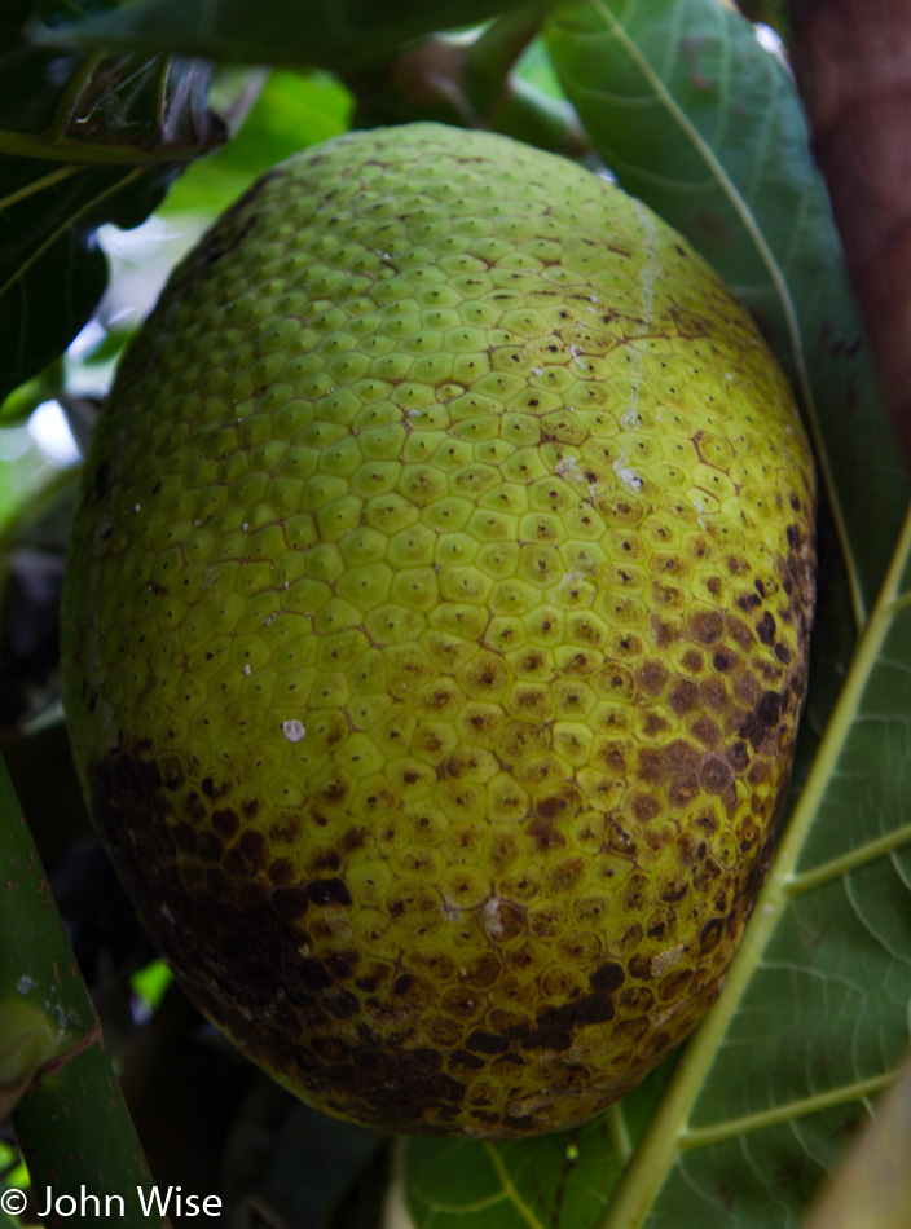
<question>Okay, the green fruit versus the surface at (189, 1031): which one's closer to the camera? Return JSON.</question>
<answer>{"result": "green fruit"}</answer>
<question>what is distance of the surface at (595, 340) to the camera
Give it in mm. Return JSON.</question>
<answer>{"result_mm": 332}</answer>
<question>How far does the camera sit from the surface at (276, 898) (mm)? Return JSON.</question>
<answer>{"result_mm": 314}</answer>
